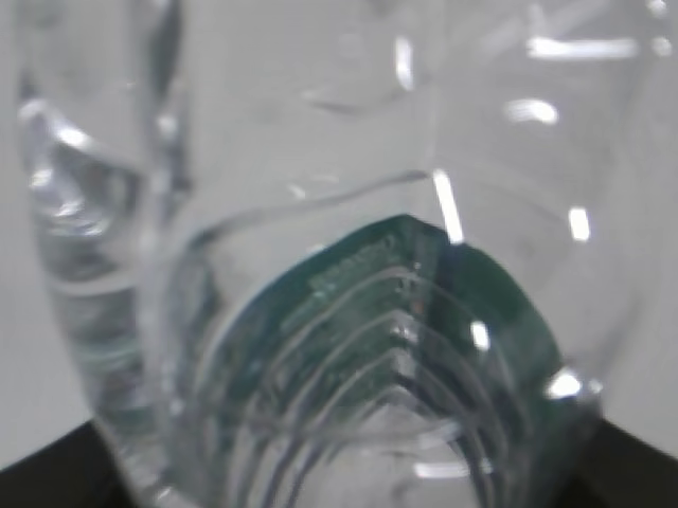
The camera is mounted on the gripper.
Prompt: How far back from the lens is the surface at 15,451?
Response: The camera is 26.4 cm from the surface at 15,451.

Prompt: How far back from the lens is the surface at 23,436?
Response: The camera is 26.6 cm from the surface at 23,436.

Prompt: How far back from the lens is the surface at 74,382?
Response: The camera is 28.9 cm from the surface at 74,382.

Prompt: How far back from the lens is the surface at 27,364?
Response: The camera is 25.9 cm from the surface at 27,364.

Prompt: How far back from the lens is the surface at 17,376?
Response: The camera is 25.6 cm from the surface at 17,376.

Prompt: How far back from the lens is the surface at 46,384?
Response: The camera is 27.3 cm from the surface at 46,384.

